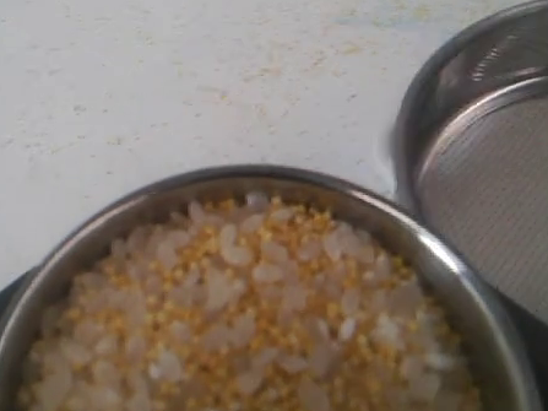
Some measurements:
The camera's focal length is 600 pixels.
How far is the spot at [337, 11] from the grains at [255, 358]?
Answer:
around 31.1cm
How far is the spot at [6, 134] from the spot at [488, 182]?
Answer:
around 23.2cm
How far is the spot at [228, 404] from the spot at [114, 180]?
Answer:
around 21.7cm
